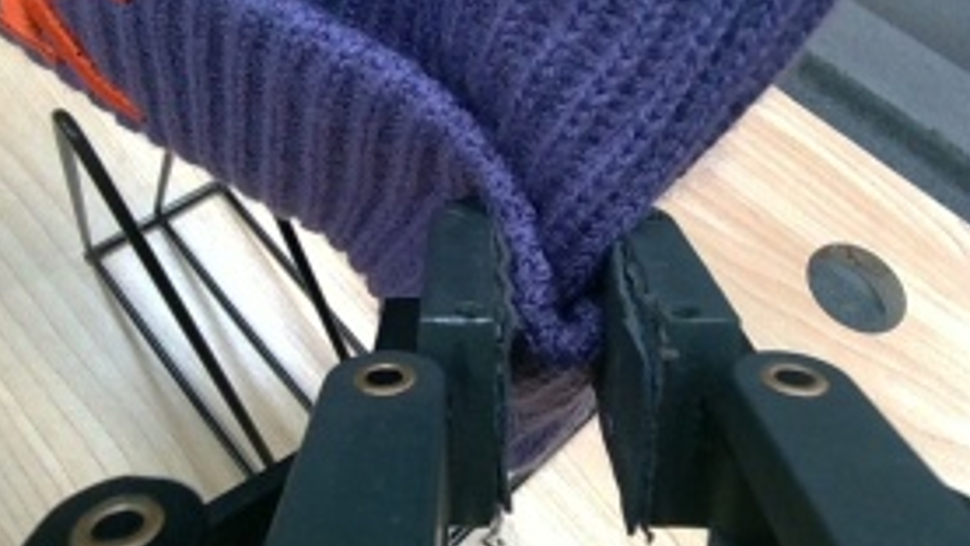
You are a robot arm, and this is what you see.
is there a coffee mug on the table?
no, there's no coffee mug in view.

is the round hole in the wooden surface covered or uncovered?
the round hole is uncovered.

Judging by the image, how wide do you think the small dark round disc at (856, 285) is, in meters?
0.049 m

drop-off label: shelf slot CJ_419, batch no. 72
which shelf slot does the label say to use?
slot CJ_419

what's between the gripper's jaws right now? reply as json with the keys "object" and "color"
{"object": "ribbed knitted fabric", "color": "purple"}

